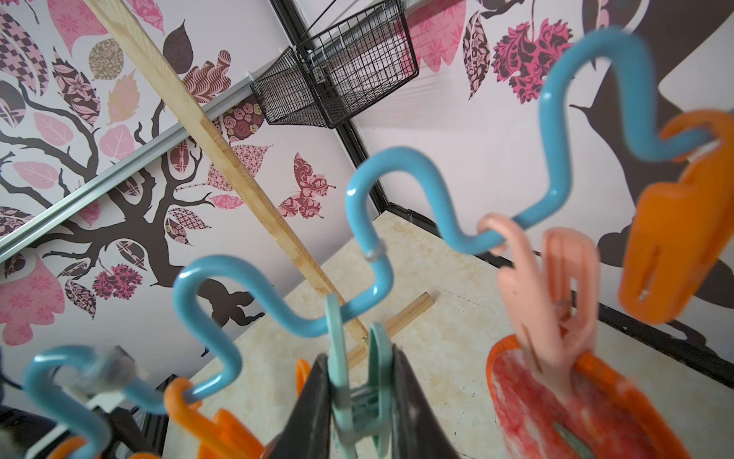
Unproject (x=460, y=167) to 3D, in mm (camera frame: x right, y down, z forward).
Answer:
(184, -90, 462)

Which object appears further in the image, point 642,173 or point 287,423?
point 642,173

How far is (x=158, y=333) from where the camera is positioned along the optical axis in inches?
25.69

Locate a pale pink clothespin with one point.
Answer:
(555, 287)

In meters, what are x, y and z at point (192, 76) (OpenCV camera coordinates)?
(-0.349, -0.284, 0.542)

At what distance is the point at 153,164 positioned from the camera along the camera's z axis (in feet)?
1.815

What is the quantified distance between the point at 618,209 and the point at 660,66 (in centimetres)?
14.3

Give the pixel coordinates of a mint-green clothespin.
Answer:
[358, 401]

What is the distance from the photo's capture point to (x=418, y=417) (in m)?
0.065

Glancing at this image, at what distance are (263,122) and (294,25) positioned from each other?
8.36 inches

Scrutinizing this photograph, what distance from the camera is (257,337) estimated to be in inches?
24.93

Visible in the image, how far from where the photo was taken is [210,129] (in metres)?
0.281

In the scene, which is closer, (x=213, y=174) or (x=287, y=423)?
(x=287, y=423)

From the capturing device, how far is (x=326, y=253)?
79.9 cm

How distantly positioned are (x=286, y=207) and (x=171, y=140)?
0.287m

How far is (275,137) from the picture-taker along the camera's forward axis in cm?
64.8

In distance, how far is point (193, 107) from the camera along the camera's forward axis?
270 mm

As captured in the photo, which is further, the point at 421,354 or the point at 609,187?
the point at 421,354

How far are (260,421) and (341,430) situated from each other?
0.503 metres
